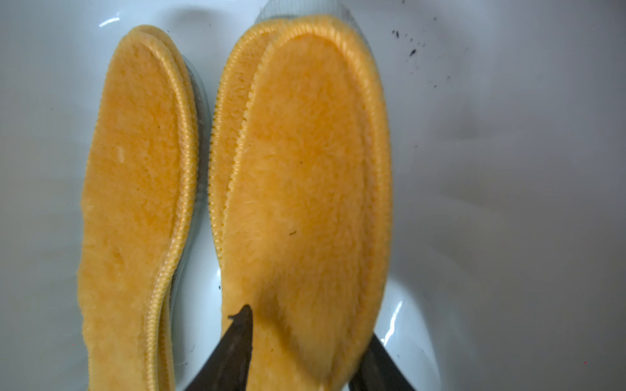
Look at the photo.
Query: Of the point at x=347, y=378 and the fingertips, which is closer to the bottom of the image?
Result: the point at x=347, y=378
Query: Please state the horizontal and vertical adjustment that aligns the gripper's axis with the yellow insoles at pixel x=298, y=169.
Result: 1 mm left; 60 mm up
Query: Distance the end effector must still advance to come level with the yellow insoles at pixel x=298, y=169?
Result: about 11 mm
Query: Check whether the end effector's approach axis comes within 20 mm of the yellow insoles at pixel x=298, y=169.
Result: no
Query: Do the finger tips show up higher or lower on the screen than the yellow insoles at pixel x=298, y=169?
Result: lower
